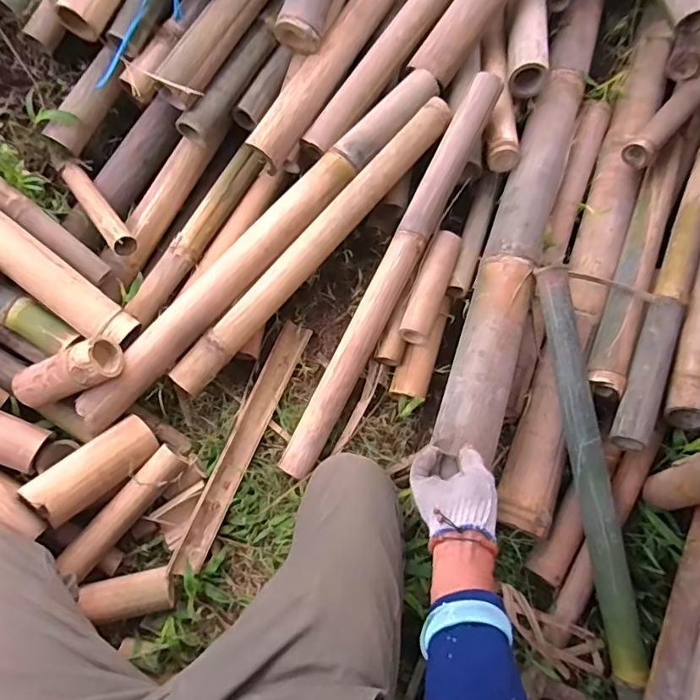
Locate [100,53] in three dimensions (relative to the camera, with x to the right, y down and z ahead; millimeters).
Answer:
(-416, -494, 864)

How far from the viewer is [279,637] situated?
549 mm

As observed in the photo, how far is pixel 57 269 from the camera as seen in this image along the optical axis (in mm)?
765

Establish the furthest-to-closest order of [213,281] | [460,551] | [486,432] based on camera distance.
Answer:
1. [213,281]
2. [486,432]
3. [460,551]

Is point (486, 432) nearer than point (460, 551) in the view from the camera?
No

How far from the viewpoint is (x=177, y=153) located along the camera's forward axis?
2.934ft

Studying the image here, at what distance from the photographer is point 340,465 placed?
76.3 centimetres

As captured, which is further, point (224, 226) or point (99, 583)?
point (224, 226)

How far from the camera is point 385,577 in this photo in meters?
0.63

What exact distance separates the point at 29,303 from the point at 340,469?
529 millimetres

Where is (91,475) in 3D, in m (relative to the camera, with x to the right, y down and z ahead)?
(-0.351, 0.170, 0.705)

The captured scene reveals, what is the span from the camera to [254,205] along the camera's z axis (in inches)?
37.12

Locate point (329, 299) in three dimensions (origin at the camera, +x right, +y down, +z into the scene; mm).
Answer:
(-37, -90, 929)

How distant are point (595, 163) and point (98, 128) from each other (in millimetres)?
917

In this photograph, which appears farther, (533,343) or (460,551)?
(533,343)

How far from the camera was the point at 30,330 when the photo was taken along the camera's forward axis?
2.504ft

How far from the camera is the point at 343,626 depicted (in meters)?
0.56

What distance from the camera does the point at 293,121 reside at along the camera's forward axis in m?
0.85

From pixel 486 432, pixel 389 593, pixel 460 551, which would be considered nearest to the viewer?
pixel 460 551

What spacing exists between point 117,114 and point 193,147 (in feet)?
0.55

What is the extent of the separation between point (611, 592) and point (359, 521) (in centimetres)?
36.6

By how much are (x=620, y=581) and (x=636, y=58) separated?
0.98 metres

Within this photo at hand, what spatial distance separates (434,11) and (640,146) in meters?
0.43
